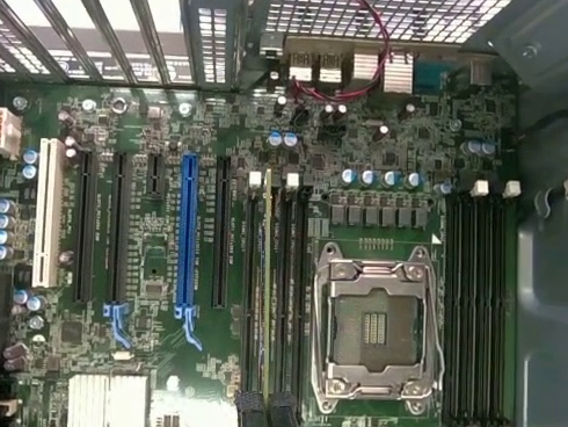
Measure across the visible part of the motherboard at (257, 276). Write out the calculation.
Physical size ≈ 30.8 cm
Opposite edges: (13, 276), (514, 276)
Size in the image = 514 − 13 = 501 px
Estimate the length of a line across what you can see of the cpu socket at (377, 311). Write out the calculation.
Physical size ≈ 8.3 cm
Opposite edges: (376, 398), (378, 261)
Size in the image = √((378 − 376)² + (398 − 261)²) = 137 px
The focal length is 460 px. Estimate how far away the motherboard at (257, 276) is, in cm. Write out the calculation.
Distance from the camera = focal length × physical size / size in the image = 460 × 30.8 / 501 = 28.3 cm
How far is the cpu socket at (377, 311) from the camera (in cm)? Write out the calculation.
Distance from the camera = focal length × physical size / size in the image = 460 × 8.3 / 137 = 27.9 cm
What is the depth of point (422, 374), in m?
0.278
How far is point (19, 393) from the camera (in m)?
0.271
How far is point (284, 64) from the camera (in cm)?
27.9
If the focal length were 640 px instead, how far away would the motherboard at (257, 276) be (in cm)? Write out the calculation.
Distance from the camera = focal length × physical size / size in the image = 640 × 30.8 / 501 = 39.3 cm
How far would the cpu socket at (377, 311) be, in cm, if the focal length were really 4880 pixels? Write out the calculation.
Distance from the camera = focal length × physical size / size in the image = 4880 × 8.3 / 137 = 295.6 cm
